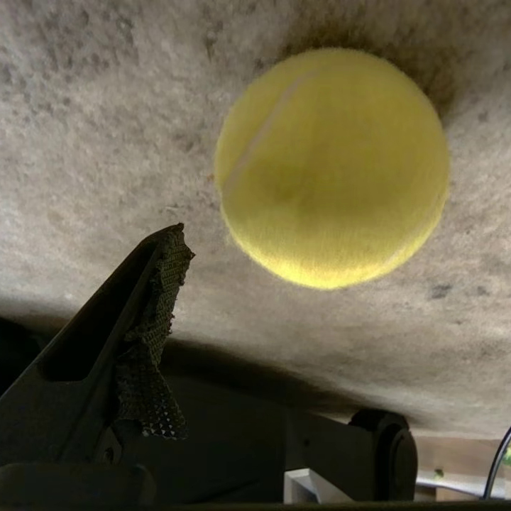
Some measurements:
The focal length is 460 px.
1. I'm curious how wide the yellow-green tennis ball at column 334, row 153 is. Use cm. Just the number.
6.0
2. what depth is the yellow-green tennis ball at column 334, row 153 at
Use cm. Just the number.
10.9
